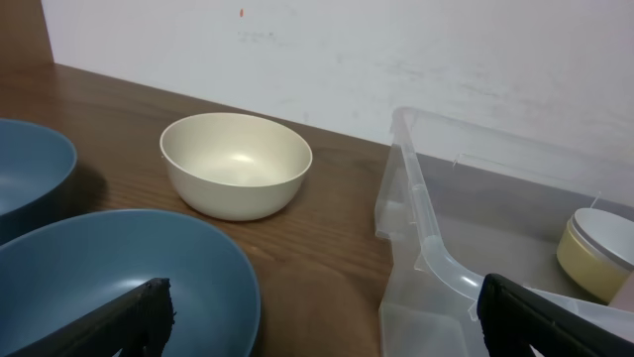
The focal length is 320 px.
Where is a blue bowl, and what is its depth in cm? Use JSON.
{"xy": [77, 262], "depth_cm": 23.5}
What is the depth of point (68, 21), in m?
0.580
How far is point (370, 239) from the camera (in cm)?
38.1
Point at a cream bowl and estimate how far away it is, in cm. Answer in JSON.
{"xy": [239, 159], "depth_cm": 44.7}
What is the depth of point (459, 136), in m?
0.390
